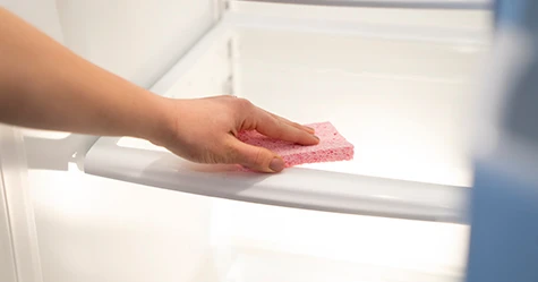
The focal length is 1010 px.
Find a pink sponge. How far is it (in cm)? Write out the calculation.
Position in the image: (306, 153)
Opposite edges: (238, 137), (352, 148)
Size in the image = √((352 − 238)² + (148 − 137)²) = 115 px
Real size ≈ 10.5 cm
Depth = focal length × real size / size in the image = 1010 × 10.5 / 115 = 92.2 cm
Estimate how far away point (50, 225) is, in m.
0.89
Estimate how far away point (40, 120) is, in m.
0.73
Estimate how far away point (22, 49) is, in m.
0.70
